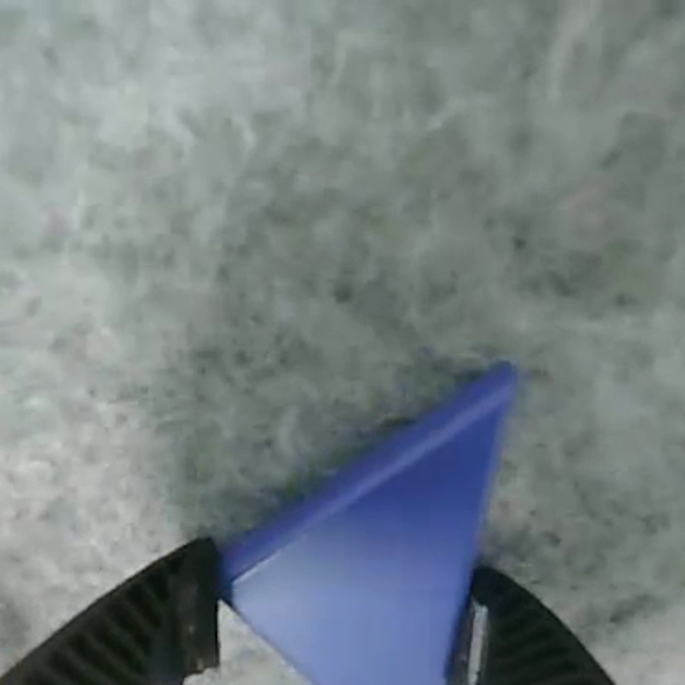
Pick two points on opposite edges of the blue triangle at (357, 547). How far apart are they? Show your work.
Physical span ≈ 2.8 cm
Edges: (259, 525), (470, 573)
Span in pixels = √((470 - 259)² + (573 - 525)²) = 216 px
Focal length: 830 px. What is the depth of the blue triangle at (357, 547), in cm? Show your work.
Depth = focal length × physical span / span in pixels = 830 × 2.8 / 216 = 10.8 cm
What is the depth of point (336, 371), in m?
0.102
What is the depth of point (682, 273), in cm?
9.5
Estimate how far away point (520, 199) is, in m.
0.092
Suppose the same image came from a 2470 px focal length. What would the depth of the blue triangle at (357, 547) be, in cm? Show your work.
Depth = focal length × physical span / span in pixels = 2470 × 2.8 / 216 = 32.0 cm
